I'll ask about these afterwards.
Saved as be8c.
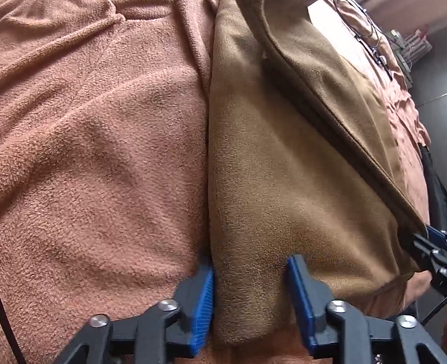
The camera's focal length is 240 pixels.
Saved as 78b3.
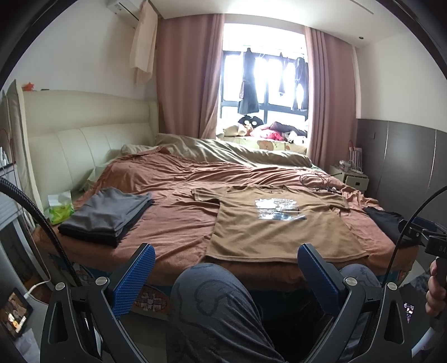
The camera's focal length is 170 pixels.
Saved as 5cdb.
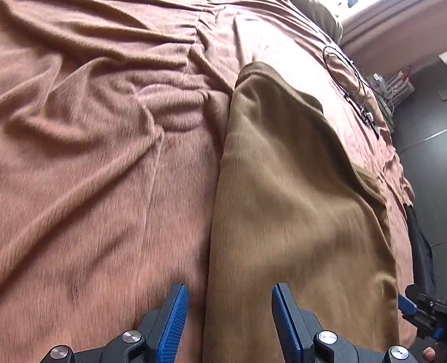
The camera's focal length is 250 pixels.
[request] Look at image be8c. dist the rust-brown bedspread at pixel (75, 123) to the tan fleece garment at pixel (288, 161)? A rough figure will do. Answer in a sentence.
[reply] The direct distance between the rust-brown bedspread at pixel (75, 123) and the tan fleece garment at pixel (288, 161) works out to 0.12 m.
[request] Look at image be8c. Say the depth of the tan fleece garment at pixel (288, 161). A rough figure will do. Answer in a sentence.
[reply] The photo places the tan fleece garment at pixel (288, 161) at a depth of 0.14 m.
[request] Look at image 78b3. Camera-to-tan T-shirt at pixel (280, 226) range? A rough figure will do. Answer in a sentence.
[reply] Looking through the camera, the tan T-shirt at pixel (280, 226) is about 0.57 m away.
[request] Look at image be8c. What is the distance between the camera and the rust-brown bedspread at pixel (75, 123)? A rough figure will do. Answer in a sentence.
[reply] In camera coordinates, the rust-brown bedspread at pixel (75, 123) has a depth of 0.10 m.
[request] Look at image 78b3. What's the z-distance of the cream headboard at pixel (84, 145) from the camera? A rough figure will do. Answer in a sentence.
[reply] The camera depth at the cream headboard at pixel (84, 145) is 0.76 m.
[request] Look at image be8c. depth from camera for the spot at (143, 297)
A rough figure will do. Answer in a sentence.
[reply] The estimated depth of the spot at (143, 297) from the camera is 0.09 m.
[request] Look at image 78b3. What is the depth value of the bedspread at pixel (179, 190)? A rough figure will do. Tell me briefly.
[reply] The bedspread at pixel (179, 190) sits 0.89 m from the camera.
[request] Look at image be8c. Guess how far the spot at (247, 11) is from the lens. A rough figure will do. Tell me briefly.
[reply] The spot at (247, 11) is at a depth of 0.12 m.
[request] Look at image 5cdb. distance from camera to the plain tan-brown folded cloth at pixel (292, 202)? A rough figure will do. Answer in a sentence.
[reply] The plain tan-brown folded cloth at pixel (292, 202) has a depth from the camera of 0.17 m.
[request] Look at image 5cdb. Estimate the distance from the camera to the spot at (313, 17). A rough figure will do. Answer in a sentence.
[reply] Along the camera's viewing axis, the spot at (313, 17) is 0.89 m out.
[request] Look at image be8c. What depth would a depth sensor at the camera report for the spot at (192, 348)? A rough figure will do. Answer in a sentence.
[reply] The spot at (192, 348) lies at roughly 0.06 m from the camera.
